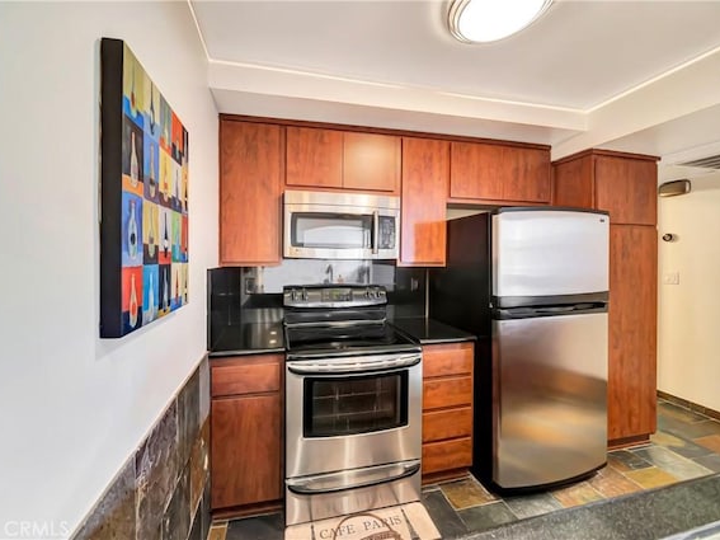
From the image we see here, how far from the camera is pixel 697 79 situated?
66.9 inches

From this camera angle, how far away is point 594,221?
6.89 feet

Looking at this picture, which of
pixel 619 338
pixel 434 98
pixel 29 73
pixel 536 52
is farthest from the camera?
pixel 619 338

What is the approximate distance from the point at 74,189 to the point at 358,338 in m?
1.65

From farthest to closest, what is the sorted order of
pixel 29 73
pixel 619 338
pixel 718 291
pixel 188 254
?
pixel 718 291 → pixel 619 338 → pixel 188 254 → pixel 29 73

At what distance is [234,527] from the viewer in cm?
171

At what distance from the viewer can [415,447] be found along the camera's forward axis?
1914mm

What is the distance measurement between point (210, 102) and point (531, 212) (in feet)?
6.22

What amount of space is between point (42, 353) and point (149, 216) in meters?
0.41

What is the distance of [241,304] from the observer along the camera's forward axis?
2287 millimetres

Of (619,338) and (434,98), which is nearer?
(434,98)

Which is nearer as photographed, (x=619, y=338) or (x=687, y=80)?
(x=687, y=80)

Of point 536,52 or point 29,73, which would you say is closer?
point 29,73

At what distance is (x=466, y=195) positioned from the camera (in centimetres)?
239

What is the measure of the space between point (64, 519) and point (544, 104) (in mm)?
2799

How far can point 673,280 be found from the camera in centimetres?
327

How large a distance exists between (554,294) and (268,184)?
1.87 metres

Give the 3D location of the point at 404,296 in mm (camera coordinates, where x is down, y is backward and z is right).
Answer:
(214, -2629, 354)

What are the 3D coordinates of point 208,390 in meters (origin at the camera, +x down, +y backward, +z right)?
(0.63, -1.68, -0.80)

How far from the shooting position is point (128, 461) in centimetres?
78

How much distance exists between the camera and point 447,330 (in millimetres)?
2243

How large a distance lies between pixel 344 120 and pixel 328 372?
1.53 m

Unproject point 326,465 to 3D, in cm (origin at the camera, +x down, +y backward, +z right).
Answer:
(106, -175, -18)
